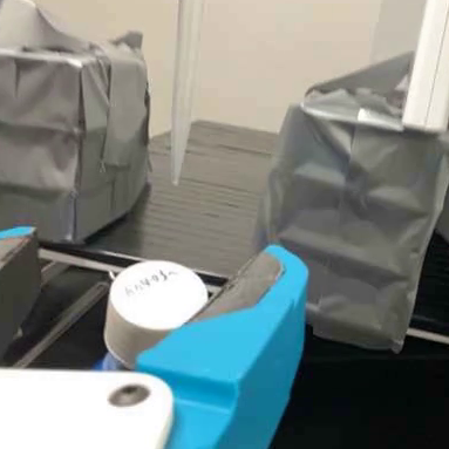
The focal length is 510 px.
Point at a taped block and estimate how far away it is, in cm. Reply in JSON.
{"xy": [360, 233], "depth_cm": 26.0}
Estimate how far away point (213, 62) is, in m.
0.856
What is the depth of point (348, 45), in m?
0.796
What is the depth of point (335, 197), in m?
0.256
